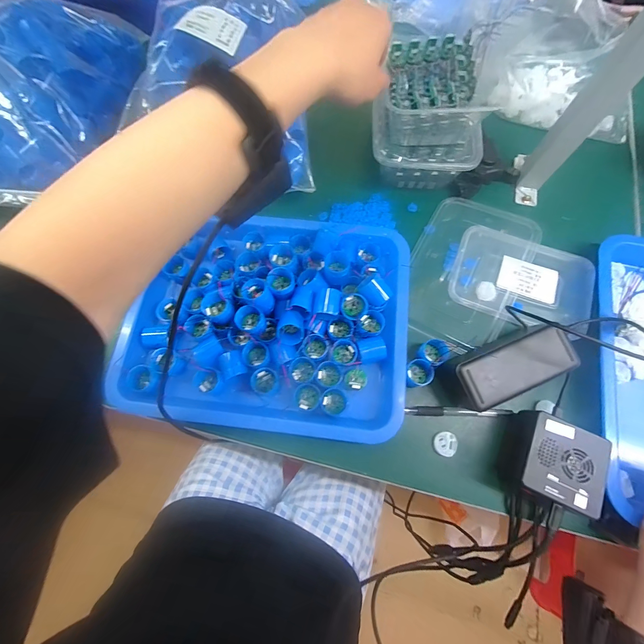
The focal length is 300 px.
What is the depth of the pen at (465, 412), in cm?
34.8
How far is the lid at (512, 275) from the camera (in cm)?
39.1
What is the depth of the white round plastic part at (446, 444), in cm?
34.3
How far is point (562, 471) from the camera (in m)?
0.29
